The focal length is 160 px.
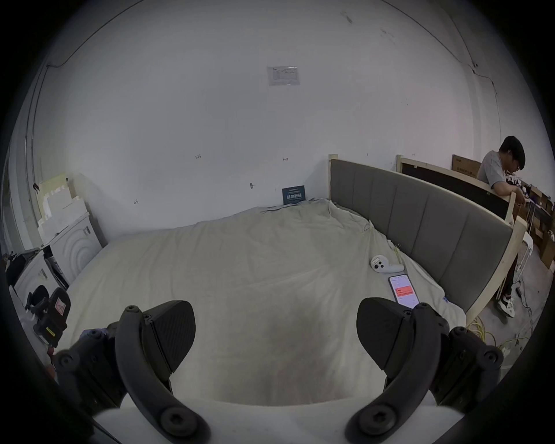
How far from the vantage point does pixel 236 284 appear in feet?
1.814

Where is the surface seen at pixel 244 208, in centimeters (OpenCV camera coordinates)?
(-25.0, -10.6, 122.4)

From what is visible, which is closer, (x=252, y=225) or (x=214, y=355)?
(x=214, y=355)

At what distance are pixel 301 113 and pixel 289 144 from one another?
0.847 feet

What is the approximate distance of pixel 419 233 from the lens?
445 mm

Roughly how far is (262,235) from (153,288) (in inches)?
22.89

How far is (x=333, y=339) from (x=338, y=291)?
0.162m

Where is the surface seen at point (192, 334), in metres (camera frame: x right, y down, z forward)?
(-0.051, 0.067, 0.075)

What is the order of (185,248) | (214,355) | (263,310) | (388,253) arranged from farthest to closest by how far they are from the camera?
(185,248) → (388,253) → (263,310) → (214,355)

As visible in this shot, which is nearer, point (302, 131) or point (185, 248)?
point (185, 248)

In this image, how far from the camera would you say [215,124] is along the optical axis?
0.933m

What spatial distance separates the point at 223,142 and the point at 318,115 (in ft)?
2.359

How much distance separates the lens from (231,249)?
0.754 meters

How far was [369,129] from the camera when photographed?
1118mm

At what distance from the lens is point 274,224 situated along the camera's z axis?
0.928 meters

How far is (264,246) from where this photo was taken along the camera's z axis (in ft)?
2.451

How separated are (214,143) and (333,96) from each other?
3.144ft

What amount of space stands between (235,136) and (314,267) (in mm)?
954

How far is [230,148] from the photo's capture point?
3.365ft

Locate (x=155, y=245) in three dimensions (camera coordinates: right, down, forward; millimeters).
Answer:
(-780, 149, 860)

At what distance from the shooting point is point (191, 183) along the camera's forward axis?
1.065 metres

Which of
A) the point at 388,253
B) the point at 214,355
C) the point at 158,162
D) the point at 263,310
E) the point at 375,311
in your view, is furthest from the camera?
the point at 158,162
